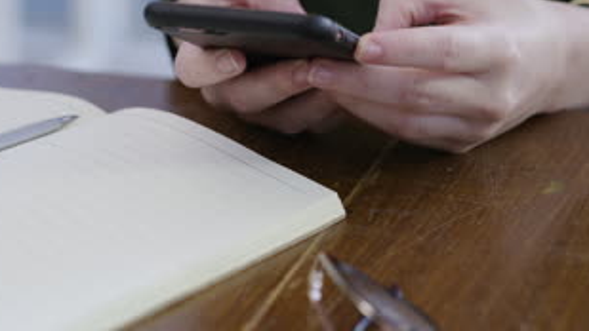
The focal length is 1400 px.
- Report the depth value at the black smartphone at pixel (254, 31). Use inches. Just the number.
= 29
